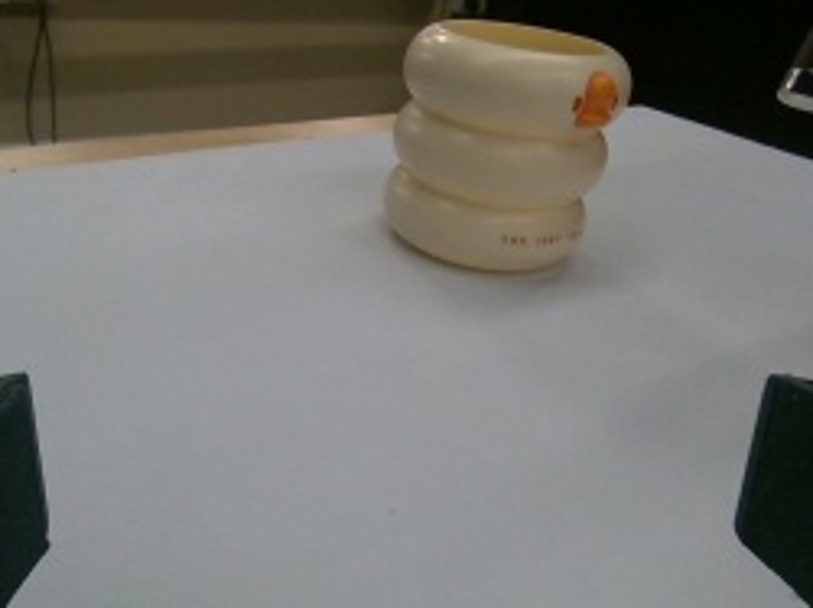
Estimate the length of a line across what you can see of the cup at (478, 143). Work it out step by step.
Real size ≈ 9.6 cm
Edges: (393, 131), (602, 162)
Size in the image = √((602 - 393)² + (162 - 131)²) = 211 px
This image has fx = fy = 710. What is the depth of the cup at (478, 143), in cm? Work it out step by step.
Distance = focal length × real size / size in the image = 710 × 9.6 / 211 = 32.3 cm
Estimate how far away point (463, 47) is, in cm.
29.5
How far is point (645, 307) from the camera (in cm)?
32.5
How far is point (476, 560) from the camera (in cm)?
19.1
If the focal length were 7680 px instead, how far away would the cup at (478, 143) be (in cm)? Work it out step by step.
Distance = focal length × real size / size in the image = 7680 × 9.6 / 211 = 349.4 cm
